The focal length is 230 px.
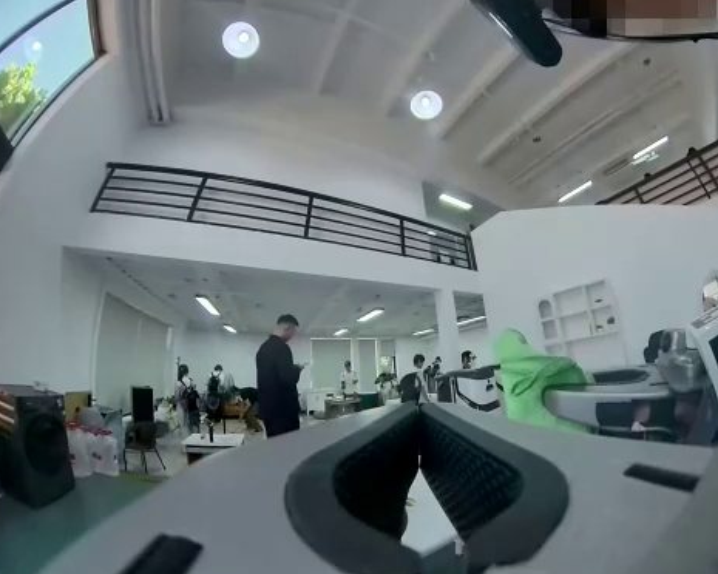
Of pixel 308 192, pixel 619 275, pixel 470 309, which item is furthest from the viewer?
pixel 470 309

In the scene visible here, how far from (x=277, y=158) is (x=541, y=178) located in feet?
22.115

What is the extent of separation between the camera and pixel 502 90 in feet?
10.858

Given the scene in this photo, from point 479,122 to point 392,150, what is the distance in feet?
7.398

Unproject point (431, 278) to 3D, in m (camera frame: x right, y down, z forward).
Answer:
(1.100, -0.134, 3.413)

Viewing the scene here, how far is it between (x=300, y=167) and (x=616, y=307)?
184.64 inches

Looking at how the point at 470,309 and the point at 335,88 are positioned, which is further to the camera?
the point at 470,309

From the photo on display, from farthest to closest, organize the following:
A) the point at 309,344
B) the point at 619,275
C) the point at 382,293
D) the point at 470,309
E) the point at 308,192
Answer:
the point at 309,344 → the point at 470,309 → the point at 382,293 → the point at 308,192 → the point at 619,275

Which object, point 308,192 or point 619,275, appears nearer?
point 619,275

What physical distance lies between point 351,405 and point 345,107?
6.282m

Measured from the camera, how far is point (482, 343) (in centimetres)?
564.6

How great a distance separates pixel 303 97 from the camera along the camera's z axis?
3695mm

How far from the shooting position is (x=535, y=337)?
8.404 ft

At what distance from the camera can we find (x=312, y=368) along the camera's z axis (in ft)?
22.567

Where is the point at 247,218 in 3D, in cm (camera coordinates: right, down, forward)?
(-144.4, -86.9, 290.6)

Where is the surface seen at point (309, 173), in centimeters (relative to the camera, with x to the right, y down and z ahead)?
(-81.4, -175.6, 348.6)

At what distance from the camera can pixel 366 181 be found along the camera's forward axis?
3850mm

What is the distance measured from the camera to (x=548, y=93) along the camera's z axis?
9.785 ft

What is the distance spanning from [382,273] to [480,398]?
2002mm

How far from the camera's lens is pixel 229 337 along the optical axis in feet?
20.768

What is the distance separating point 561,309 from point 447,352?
172.0cm

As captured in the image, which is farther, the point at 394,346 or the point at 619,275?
the point at 394,346

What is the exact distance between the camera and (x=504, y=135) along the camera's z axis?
4.170 meters
